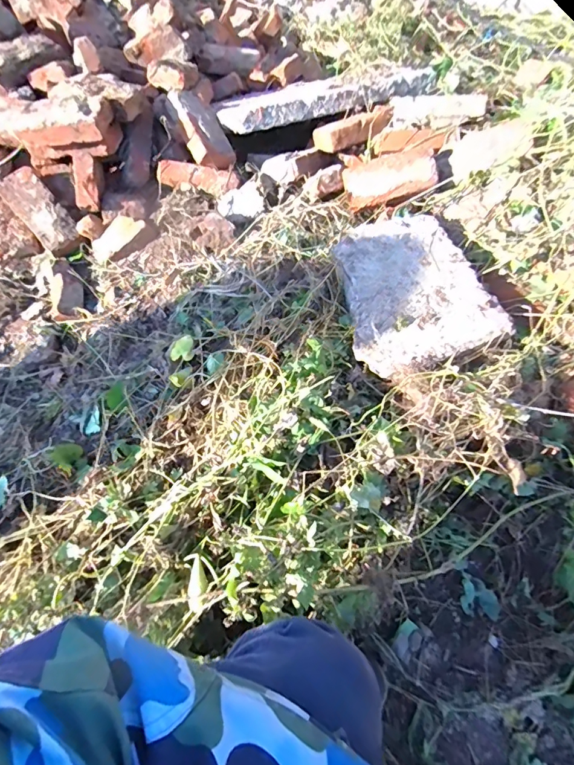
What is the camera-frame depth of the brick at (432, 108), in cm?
122.6
